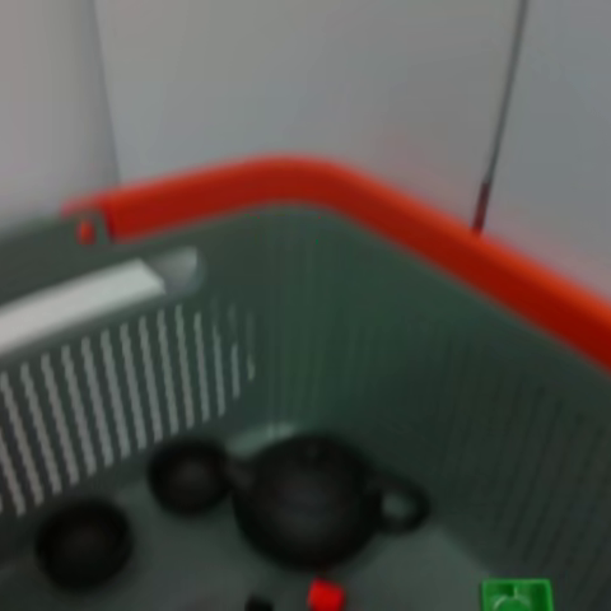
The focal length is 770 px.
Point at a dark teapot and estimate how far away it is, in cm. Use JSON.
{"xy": [309, 502], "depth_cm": 40.8}
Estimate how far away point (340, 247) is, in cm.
40.8
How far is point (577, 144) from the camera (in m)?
0.306
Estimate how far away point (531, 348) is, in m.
0.343
